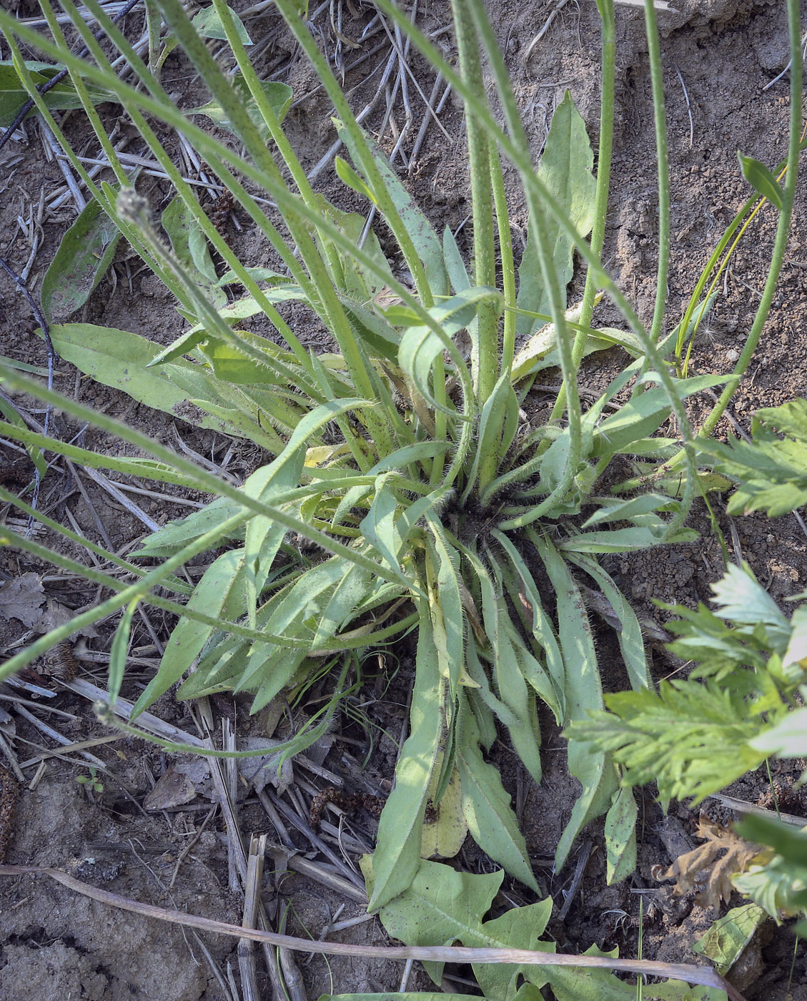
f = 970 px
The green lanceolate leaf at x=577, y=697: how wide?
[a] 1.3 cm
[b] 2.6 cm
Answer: a
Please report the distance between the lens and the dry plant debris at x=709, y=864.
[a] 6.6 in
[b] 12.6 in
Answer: b
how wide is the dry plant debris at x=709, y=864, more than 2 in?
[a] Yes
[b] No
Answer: b
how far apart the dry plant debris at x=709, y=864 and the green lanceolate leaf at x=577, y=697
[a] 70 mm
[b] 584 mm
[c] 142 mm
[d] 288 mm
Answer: a
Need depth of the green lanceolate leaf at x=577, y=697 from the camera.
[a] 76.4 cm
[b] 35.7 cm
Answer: b
